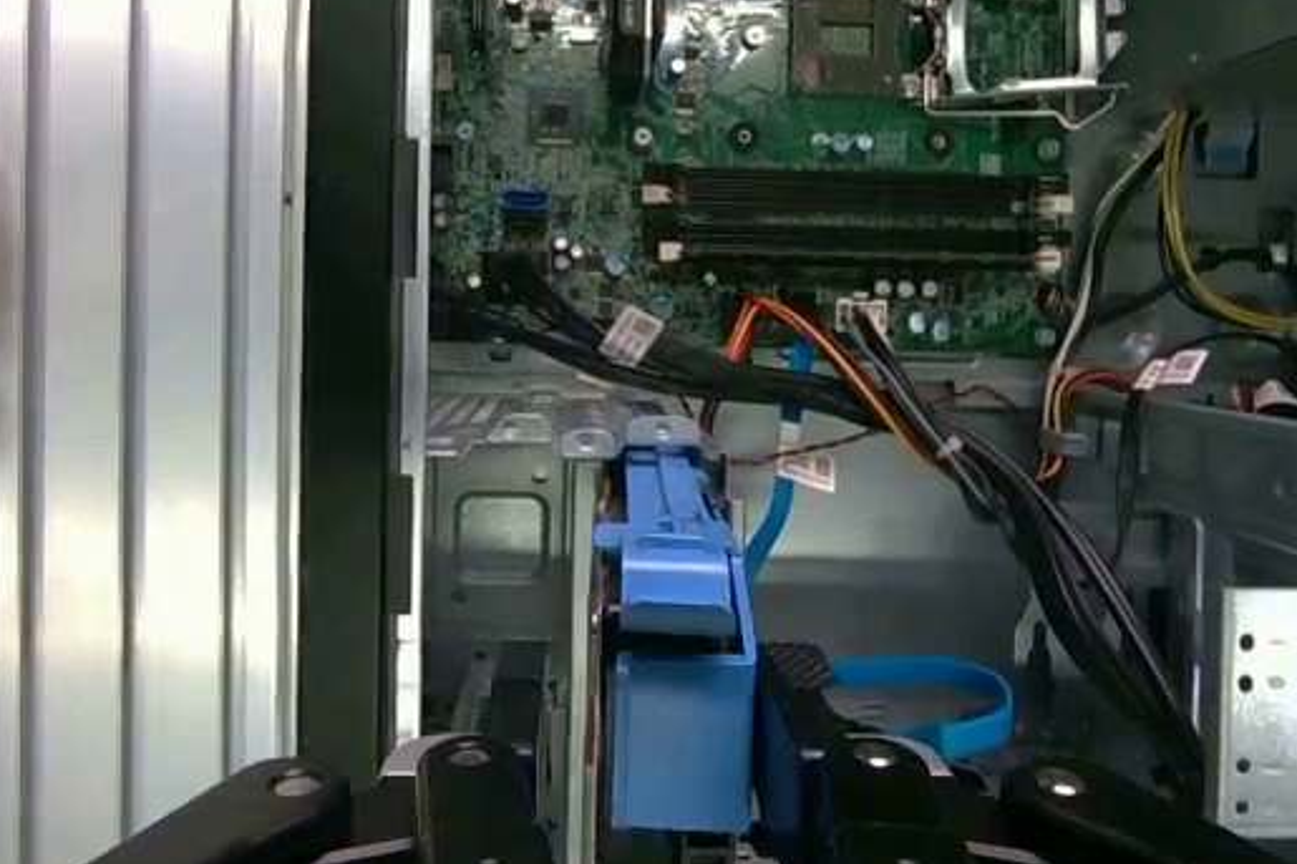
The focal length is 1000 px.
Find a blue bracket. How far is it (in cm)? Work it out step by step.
Position in the image: (683, 668)
Edges: (627, 644), (755, 636)
Apparent size = √((755 - 627)² + (644 - 636)²) = 128 px
Physical size ≈ 1.8 cm
Distance = focal length × physical size / apparent size = 1000 × 1.8 / 128 = 14.1 cm
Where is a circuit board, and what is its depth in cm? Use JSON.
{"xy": [719, 139], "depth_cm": 37.8}
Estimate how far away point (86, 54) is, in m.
0.393
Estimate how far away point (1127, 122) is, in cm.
38.9
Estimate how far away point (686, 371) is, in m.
0.313
